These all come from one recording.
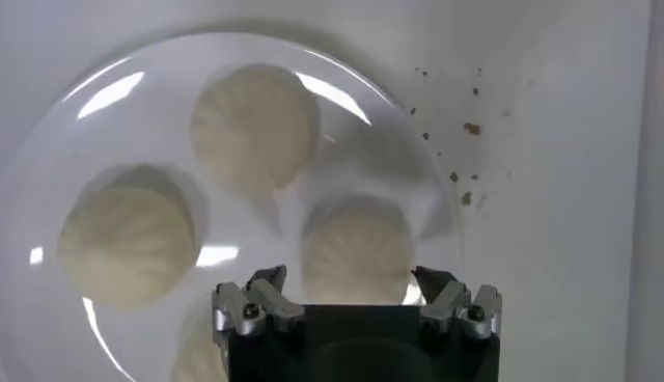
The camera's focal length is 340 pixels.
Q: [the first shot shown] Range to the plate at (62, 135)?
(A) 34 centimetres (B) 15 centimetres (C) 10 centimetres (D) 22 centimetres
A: D
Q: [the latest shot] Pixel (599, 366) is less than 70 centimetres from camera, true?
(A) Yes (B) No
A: A
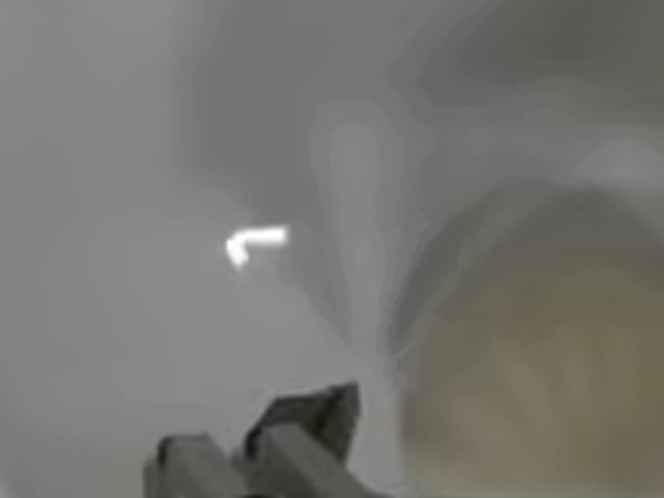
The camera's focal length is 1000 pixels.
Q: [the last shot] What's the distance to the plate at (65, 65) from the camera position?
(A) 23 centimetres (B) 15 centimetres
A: A
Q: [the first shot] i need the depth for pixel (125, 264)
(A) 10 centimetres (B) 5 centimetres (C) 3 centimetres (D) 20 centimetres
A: D
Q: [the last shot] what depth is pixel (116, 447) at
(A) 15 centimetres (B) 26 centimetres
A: B
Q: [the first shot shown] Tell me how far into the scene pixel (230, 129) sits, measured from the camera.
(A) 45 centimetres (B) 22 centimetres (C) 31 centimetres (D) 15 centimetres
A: B
